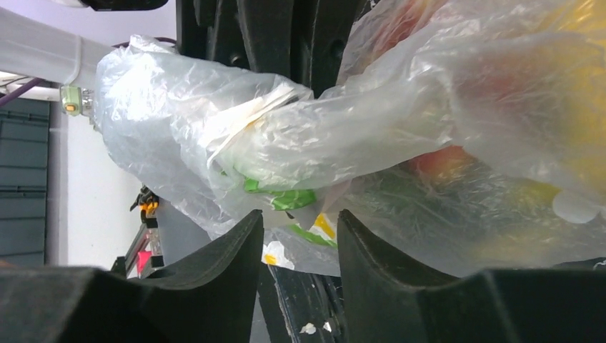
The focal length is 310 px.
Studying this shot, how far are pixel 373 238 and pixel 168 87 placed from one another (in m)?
0.096

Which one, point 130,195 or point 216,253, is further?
point 130,195

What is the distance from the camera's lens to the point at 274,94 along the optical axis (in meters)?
0.111

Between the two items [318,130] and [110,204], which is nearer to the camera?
[318,130]

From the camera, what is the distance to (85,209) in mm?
2189

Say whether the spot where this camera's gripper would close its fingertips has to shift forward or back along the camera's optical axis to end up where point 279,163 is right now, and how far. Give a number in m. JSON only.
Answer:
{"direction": "back", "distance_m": 0.039}

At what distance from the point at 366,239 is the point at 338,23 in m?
0.084

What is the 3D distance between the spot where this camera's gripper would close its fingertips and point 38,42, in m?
0.364

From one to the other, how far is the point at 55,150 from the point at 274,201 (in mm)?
2785

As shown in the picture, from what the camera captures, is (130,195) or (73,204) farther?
(130,195)

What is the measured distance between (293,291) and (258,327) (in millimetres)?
102

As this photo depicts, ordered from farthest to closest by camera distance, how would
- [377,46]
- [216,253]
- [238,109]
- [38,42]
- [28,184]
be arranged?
1. [28,184]
2. [38,42]
3. [377,46]
4. [238,109]
5. [216,253]

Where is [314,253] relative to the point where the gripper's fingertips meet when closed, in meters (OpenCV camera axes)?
(0.010, 0.039, 0.079)

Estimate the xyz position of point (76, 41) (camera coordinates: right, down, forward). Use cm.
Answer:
(-26.1, -15.4, 35.2)

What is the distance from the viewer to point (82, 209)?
2.177 m

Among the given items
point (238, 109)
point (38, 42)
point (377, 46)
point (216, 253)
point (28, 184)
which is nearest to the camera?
point (216, 253)

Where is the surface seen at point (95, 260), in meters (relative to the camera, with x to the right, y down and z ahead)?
(-1.426, 0.588, 2.101)

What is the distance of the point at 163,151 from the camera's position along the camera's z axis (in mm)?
134

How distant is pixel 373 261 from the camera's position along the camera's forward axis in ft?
0.274

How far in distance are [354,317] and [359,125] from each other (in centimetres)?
6.3

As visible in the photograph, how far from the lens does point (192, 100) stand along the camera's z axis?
11.7 centimetres

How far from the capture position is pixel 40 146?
7.193ft

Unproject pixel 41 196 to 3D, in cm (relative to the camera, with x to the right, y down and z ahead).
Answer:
(-178.2, 14.6, 208.4)

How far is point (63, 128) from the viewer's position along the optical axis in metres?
2.326

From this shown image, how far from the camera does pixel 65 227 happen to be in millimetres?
2089

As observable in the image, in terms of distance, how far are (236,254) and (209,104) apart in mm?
58

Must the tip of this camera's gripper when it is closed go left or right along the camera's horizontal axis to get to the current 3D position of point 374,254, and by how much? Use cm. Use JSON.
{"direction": "right", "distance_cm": 2.2}
